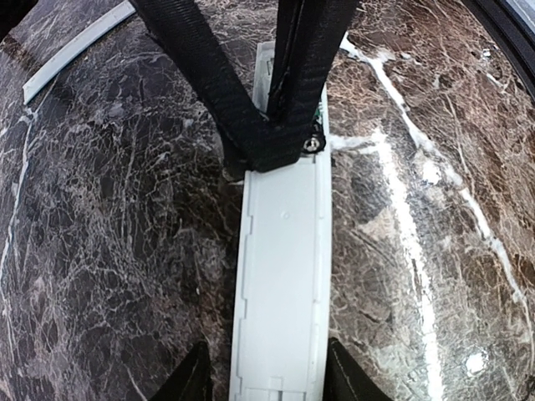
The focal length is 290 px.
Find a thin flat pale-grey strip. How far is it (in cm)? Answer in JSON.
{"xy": [76, 50], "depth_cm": 17.4}
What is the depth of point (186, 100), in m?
0.14
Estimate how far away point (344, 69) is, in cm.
13.0
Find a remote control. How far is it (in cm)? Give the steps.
Position in the image: (280, 285)
Edges: (237, 270), (329, 275)
Size in pixels = sqrt((329 - 237)^2 + (275 - 270)^2) = 92 px
Physical size ≈ 2.8 cm
Distance = focal length * physical size / size in pixels = 290 * 2.8 / 92 = 8.8 cm
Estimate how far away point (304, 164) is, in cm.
9.5
